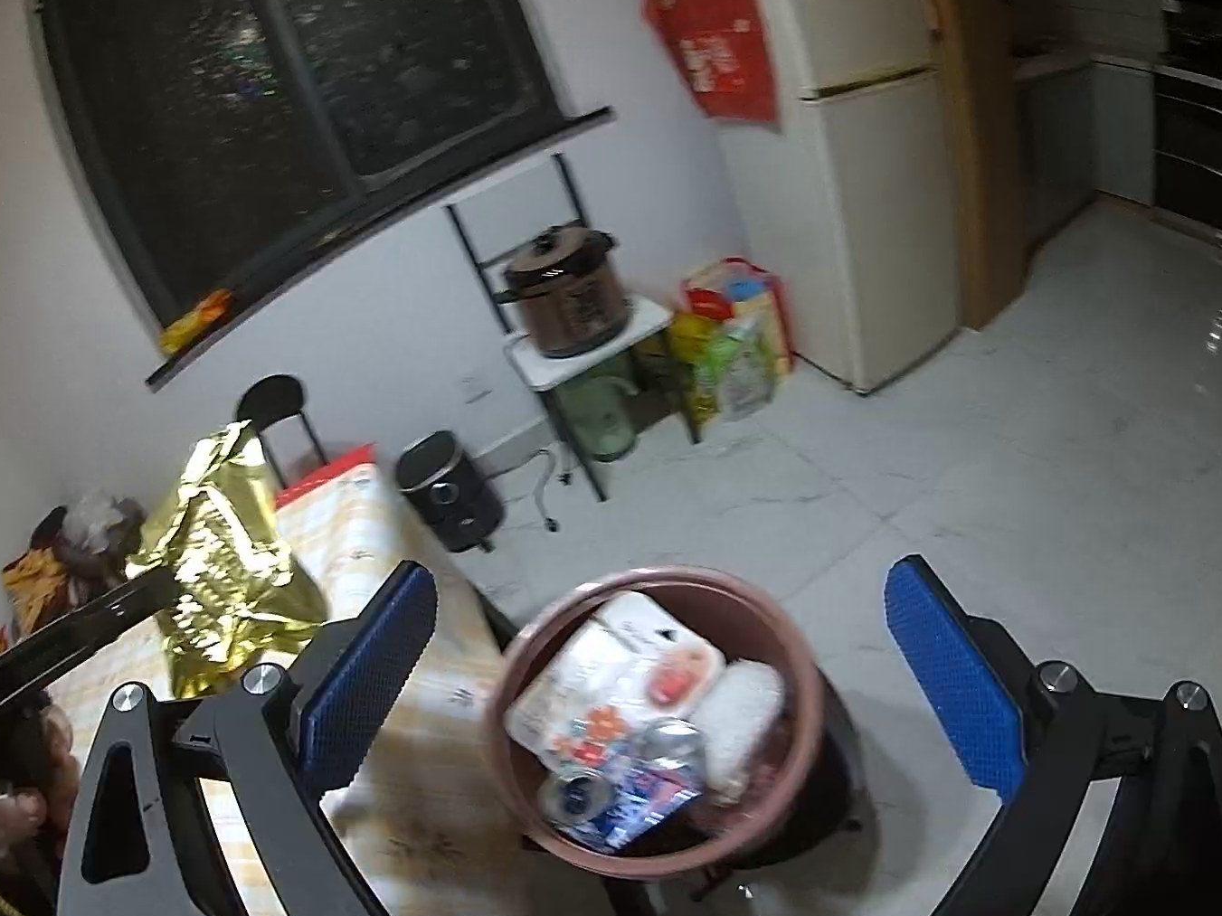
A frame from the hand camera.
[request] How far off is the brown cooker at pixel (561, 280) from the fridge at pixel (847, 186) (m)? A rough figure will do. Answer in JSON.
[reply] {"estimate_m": 0.70}
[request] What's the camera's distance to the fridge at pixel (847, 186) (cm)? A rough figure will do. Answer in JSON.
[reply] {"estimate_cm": 118}
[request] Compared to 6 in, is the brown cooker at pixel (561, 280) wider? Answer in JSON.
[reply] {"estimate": true}
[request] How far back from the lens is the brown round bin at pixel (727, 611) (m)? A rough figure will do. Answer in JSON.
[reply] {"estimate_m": 0.42}
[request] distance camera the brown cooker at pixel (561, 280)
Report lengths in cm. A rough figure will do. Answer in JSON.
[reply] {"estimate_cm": 121}
